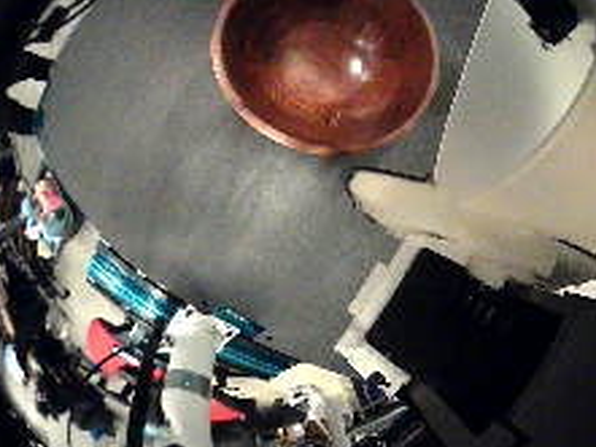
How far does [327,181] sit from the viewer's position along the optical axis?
0.842 feet

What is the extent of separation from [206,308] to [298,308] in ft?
0.484

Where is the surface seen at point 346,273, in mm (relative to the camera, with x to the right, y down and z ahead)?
(73, 77, 305)

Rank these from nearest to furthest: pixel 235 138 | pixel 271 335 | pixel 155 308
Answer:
pixel 235 138 < pixel 271 335 < pixel 155 308

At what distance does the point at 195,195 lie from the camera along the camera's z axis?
25.1cm

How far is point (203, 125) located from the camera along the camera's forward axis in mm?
224

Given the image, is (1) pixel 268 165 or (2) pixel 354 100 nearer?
(2) pixel 354 100

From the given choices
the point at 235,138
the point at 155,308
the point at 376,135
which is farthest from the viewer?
the point at 155,308

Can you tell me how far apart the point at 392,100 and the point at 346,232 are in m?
0.176

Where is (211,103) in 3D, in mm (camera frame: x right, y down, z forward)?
(-104, -137, 216)

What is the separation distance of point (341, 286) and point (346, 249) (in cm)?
6.8

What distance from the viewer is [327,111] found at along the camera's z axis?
0.196 m

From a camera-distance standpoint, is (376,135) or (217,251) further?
(217,251)

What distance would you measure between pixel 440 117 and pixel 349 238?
0.736 ft

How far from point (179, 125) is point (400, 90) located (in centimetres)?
24.6

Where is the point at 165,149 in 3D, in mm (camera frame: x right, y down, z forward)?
(-165, -90, 229)

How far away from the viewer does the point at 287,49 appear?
17.5 centimetres

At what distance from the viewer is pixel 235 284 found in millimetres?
297

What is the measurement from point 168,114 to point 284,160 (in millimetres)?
156

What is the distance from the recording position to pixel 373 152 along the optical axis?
0.806 ft

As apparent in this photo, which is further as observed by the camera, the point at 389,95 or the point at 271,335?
the point at 271,335

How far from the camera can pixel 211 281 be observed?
0.292m

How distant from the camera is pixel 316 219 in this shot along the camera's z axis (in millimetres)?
273
